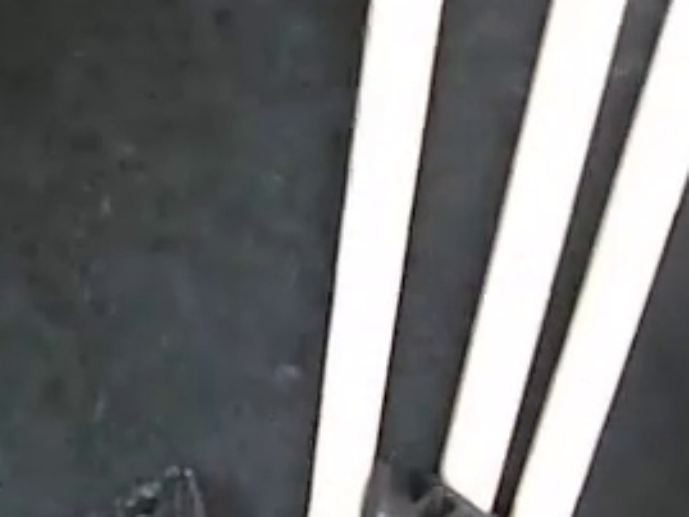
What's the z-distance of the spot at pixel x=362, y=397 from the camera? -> 120 mm
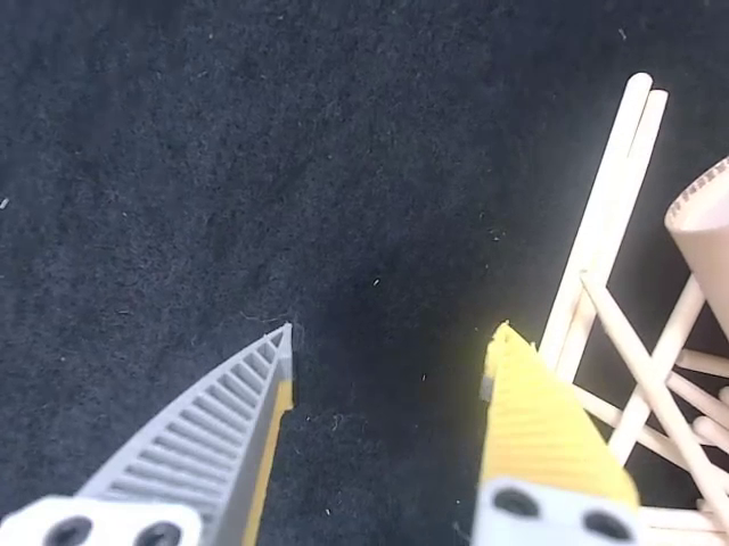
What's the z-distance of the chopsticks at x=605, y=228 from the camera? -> 141 mm
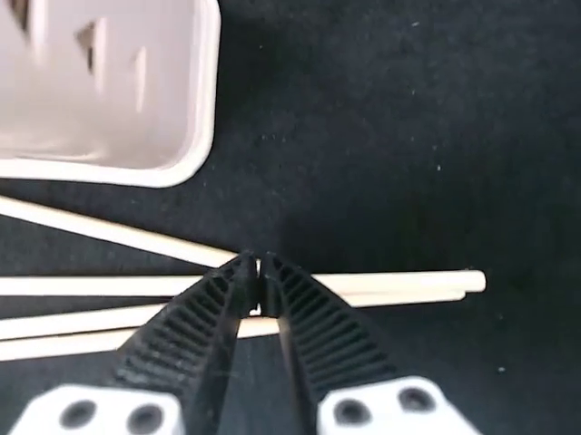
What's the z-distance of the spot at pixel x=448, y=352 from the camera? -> 130 mm
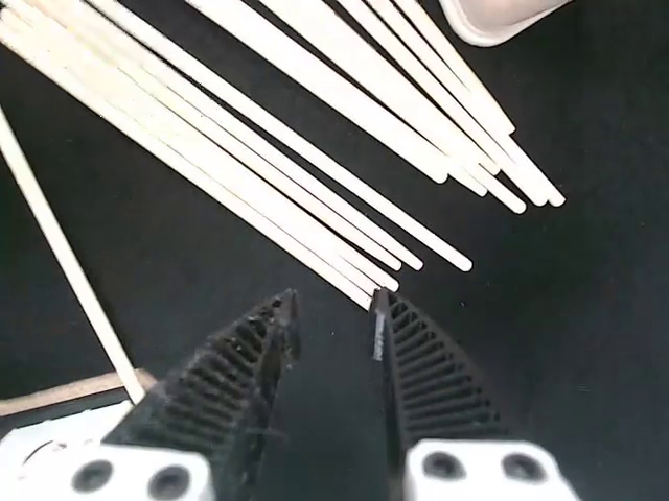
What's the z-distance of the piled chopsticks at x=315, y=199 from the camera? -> 196 mm
